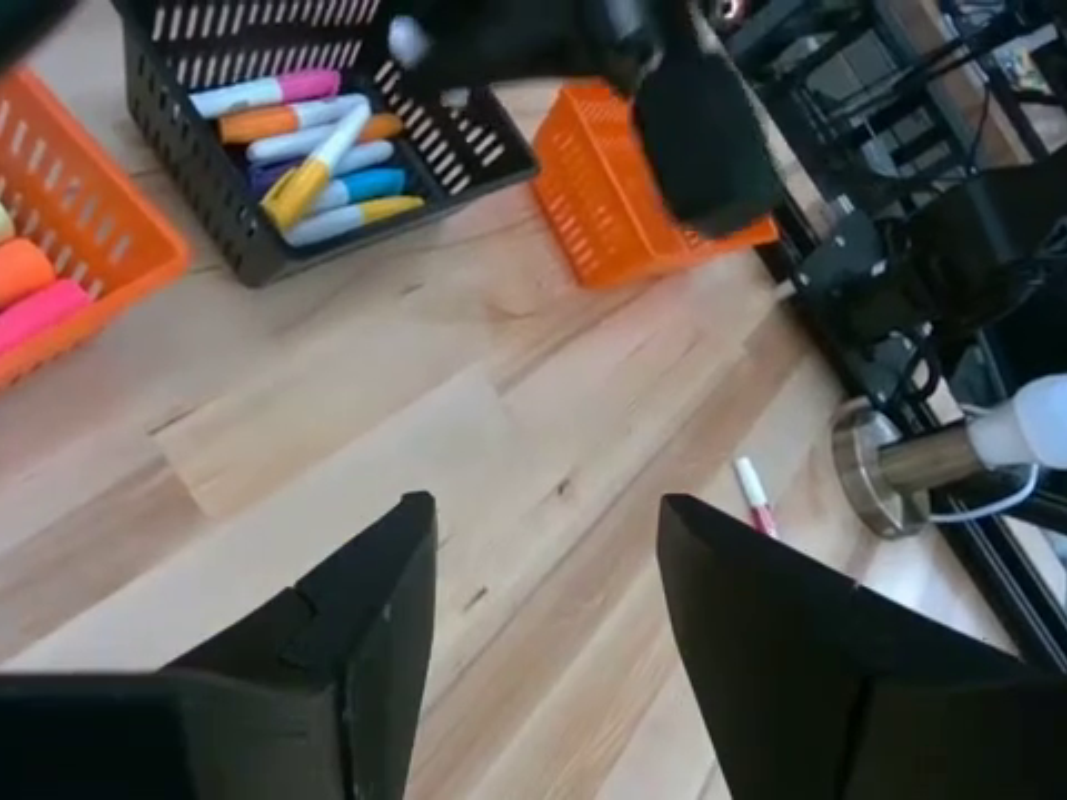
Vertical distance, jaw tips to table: 164 millimetres
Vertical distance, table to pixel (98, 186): 51 millimetres
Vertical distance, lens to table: 245 millimetres
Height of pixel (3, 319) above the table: 20 millimetres
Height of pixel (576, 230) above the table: 18 millimetres
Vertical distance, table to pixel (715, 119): 174 millimetres
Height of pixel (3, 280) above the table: 20 millimetres
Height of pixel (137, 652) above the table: 0 millimetres
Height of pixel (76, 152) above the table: 53 millimetres
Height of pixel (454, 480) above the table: 0 millimetres
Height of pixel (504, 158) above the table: 43 millimetres
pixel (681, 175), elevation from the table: 162 millimetres
